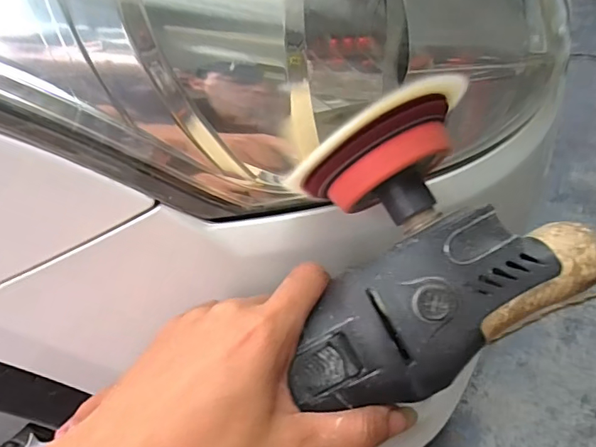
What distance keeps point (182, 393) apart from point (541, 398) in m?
0.874

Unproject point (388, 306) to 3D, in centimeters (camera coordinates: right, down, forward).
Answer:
(4.3, 3.9, 23.9)

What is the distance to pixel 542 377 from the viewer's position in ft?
3.052

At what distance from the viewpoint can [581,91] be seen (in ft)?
5.179

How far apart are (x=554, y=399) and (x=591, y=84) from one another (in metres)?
1.114

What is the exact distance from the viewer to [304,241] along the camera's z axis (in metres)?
0.315

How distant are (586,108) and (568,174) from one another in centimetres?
35.5

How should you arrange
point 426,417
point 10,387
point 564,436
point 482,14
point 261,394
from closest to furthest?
1. point 261,394
2. point 10,387
3. point 482,14
4. point 426,417
5. point 564,436

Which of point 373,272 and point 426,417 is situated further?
point 426,417

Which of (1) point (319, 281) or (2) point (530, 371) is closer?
(1) point (319, 281)

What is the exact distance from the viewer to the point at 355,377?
23.6 cm

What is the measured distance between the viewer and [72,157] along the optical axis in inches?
10.45

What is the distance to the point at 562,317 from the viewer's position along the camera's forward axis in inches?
39.65

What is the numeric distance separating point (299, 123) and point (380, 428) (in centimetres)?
17.1

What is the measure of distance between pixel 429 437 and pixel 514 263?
0.458m

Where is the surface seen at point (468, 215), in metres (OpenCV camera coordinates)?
(0.082, -0.004, 0.243)

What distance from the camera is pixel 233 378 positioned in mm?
220

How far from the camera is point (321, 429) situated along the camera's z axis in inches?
9.18

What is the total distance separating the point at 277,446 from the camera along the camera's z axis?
21.9 cm

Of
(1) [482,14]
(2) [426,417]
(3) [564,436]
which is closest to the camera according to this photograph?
(1) [482,14]

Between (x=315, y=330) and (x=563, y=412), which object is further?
(x=563, y=412)

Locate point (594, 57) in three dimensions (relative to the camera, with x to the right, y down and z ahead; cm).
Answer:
(98.9, -55.5, 169.4)

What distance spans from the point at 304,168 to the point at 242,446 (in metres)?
0.133
